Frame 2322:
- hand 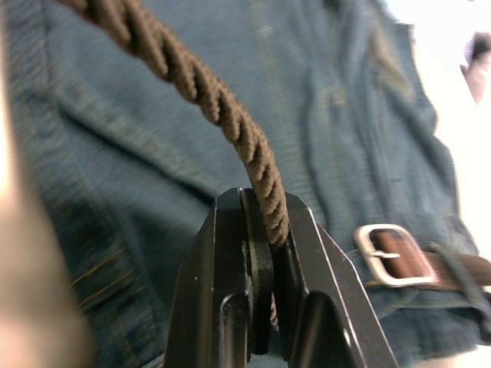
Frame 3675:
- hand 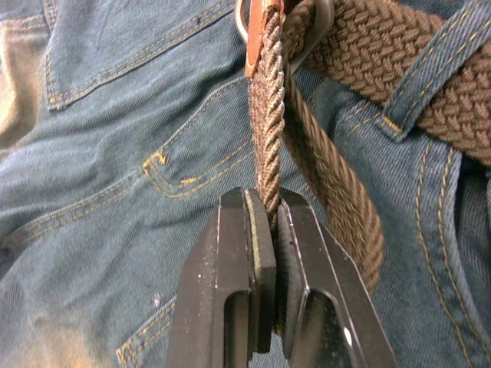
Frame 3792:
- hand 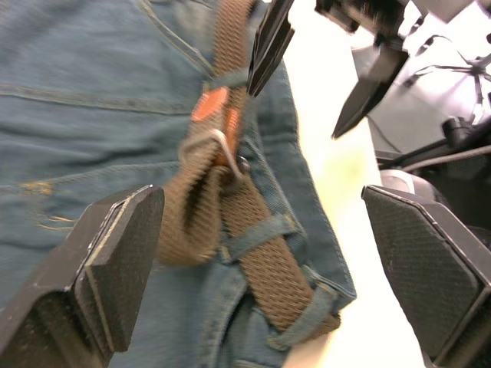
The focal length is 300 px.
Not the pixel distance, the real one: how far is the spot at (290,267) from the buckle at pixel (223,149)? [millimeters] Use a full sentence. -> From the spot at (290,267) to the buckle at pixel (223,149) it is 89 mm.
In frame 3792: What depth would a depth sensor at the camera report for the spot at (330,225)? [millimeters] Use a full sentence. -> The spot at (330,225) lies at roughly 231 mm from the camera.
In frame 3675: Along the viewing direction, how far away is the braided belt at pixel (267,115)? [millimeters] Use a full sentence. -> The distance from the camera to the braided belt at pixel (267,115) is 79 mm.
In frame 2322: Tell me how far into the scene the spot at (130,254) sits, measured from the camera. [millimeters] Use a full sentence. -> The spot at (130,254) lies at roughly 116 mm from the camera.
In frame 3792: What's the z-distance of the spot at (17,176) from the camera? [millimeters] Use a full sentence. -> The camera is separated from the spot at (17,176) by 212 mm.
